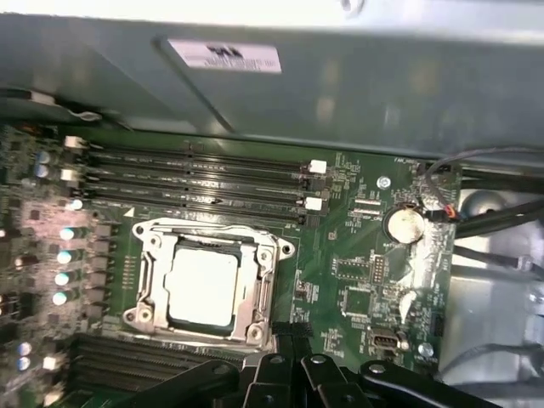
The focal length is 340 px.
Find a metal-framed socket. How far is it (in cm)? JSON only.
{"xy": [149, 281], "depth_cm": 20.9}
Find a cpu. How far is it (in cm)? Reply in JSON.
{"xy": [204, 284], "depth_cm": 20.3}
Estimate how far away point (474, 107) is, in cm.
11.1
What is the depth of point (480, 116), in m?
0.120
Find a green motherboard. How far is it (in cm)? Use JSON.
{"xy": [357, 263], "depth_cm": 20.2}
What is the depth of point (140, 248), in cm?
21.6
